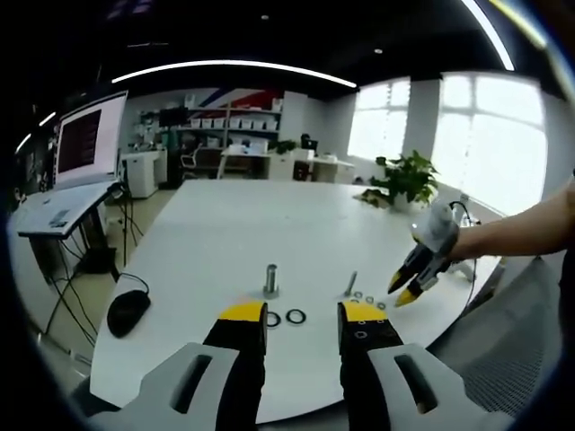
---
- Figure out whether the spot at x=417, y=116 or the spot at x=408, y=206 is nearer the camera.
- the spot at x=408, y=206
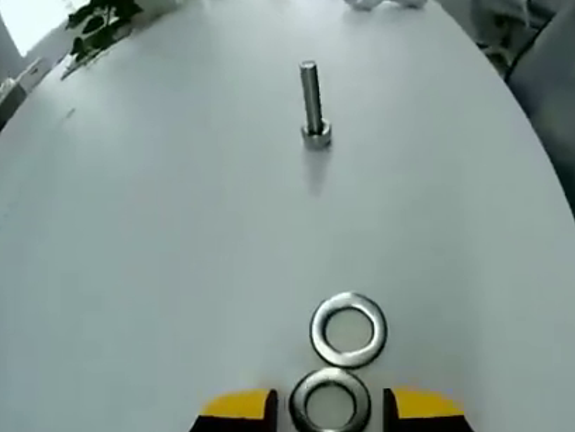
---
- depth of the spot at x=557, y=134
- about 17.0 centimeters
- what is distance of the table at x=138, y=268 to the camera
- about 17.0 centimeters
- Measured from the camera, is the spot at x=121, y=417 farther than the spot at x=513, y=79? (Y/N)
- N
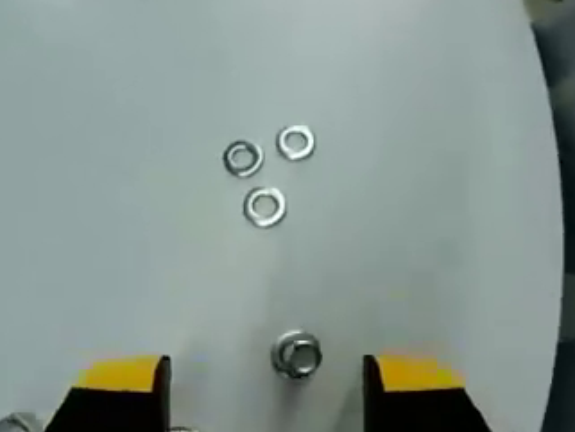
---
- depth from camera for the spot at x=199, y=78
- about 20.0 centimeters
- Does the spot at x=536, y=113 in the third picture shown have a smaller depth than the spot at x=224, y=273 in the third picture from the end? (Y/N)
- Y
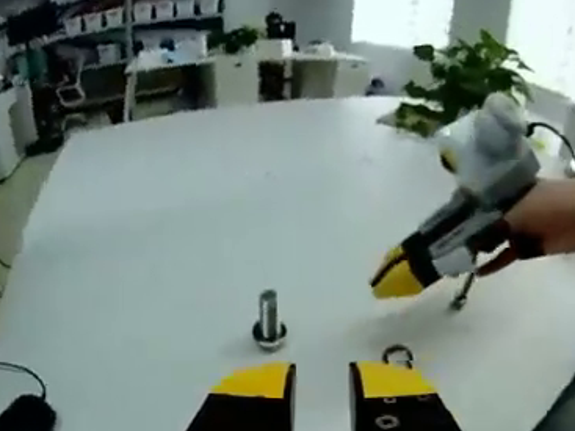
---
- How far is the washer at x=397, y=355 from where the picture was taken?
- about 31.1 centimeters
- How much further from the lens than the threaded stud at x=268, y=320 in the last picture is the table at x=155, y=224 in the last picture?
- about 20.2 centimeters
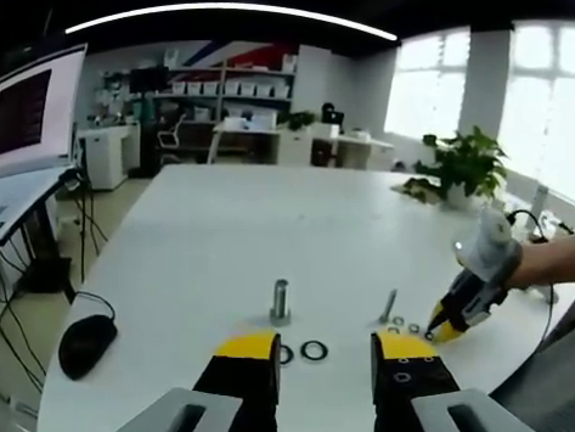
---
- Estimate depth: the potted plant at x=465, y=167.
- about 77.8 centimeters
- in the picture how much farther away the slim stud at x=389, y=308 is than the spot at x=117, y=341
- about 8.4 centimeters
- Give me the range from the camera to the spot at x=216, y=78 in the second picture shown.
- about 28.2 centimeters
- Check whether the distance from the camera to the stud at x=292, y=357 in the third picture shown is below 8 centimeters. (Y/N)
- N
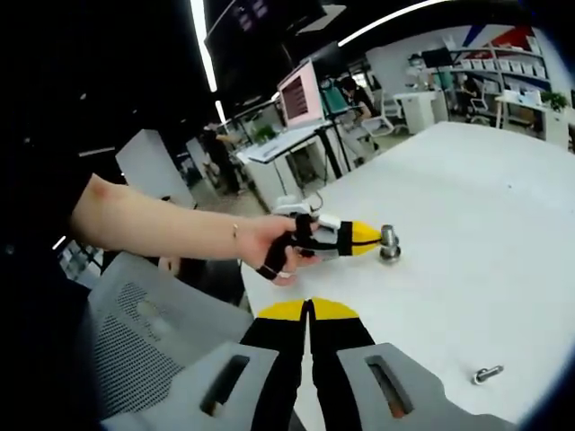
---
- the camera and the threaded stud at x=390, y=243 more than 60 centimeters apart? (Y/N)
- N
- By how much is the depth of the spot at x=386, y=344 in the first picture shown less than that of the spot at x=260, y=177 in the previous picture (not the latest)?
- 94.4 centimeters
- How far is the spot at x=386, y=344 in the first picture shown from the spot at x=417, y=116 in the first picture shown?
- about 338.6 centimeters
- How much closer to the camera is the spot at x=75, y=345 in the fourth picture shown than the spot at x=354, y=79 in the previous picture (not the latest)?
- 490.4 centimeters
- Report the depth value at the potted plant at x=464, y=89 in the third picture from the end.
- about 80.1 centimeters
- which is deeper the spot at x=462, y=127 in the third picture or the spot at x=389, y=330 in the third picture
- the spot at x=462, y=127 in the third picture
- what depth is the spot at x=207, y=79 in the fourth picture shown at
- about 301.6 centimeters
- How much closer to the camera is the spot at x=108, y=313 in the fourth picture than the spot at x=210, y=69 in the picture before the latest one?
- 422.8 centimeters
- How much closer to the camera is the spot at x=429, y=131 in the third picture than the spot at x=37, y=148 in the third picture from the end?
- 282.8 centimeters
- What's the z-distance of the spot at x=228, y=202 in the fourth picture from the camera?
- about 56.7 centimeters
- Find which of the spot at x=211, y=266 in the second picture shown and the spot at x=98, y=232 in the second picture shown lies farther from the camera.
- the spot at x=98, y=232 in the second picture shown
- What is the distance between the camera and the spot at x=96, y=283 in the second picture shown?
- about 17.0 centimeters
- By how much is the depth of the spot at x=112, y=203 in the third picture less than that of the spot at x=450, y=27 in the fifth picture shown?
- 219.5 centimeters
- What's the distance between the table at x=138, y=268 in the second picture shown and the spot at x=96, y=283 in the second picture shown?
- about 3.9 centimeters
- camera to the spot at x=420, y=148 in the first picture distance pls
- about 236.0 centimeters
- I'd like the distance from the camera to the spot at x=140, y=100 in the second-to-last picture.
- about 312.0 centimeters
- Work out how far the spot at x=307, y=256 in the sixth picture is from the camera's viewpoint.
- about 28.7 centimeters
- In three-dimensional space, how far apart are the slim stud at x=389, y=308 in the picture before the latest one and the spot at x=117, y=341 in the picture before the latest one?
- about 40.0 centimeters
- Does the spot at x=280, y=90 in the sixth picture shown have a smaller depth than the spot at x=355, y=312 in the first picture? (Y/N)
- N
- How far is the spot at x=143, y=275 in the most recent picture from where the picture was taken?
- about 18.3 centimeters
